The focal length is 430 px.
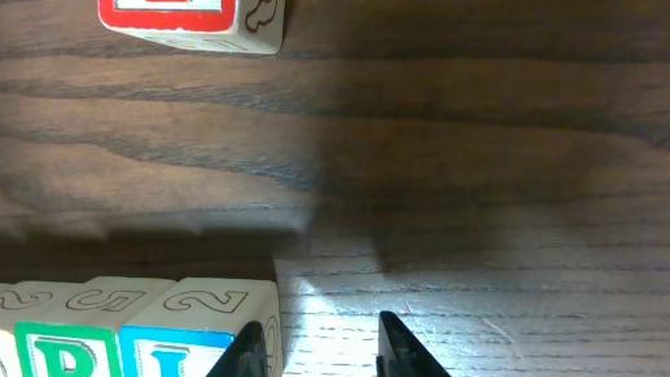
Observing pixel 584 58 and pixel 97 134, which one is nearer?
pixel 584 58

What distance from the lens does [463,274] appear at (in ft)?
0.359

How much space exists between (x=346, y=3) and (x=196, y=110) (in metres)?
0.047

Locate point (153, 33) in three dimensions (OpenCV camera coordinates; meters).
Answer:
(-0.037, -0.031, 0.084)

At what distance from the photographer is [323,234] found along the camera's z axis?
114mm

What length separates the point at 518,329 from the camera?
0.360ft

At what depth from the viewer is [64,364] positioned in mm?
95

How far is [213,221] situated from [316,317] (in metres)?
0.039

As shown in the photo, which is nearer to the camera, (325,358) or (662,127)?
(662,127)

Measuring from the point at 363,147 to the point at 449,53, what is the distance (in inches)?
1.17

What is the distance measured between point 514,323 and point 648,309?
0.030 metres

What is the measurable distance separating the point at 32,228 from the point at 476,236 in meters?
0.134

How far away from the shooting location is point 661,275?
0.336 ft

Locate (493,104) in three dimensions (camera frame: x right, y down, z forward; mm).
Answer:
(37, -20, 102)

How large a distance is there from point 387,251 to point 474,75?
0.157 feet

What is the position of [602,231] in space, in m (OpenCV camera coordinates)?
(0.062, 0.010, 0.103)

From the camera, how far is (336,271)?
0.376 ft

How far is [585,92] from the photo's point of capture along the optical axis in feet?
0.323

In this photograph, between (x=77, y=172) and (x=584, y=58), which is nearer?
(x=584, y=58)

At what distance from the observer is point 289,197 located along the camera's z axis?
11.3cm

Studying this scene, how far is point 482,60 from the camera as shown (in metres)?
0.101
